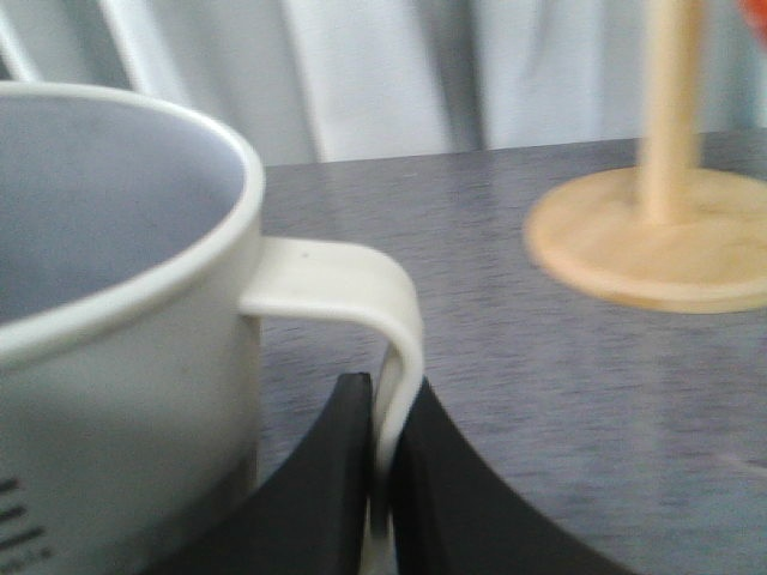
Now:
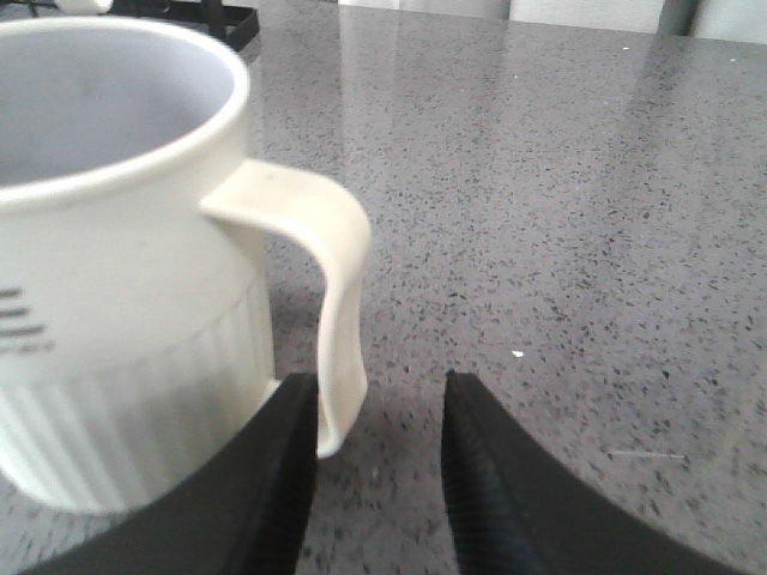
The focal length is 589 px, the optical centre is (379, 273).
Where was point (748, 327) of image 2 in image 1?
hidden
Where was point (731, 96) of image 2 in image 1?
[485, 213]
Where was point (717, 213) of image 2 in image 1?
hidden
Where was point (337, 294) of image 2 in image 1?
moved
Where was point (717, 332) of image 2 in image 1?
hidden
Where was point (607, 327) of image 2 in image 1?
hidden
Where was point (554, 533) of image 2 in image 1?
on the gripper
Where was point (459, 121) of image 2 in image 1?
hidden
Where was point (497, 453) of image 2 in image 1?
on the gripper
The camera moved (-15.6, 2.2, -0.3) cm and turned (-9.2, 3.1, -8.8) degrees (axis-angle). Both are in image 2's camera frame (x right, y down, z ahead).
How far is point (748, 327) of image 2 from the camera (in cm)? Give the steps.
Match in image 1: hidden, so can't triangulate
Estimated depth ≈ 20.7 cm
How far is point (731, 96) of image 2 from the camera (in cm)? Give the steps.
Match in image 1: (485, 213)
Lens distortion: small
With the camera's turn undone = (485, 213) rotated by (9.2, -3.1, 8.8) degrees = (470, 131)
Disparity in x = 470 − 731 = -261 px
Pixels from centre = 470 − 379 = 91 px
Depth = (focal length × move right − pixels from centre × move ahead) ÷ disparity = (589 × (-15.6) − 91 × (-0.3)) ÷ (-261) = (-9188.4 − (-27.3)) ÷ (-261) = -9161.1 ÷ (-261) = 35.1 cm
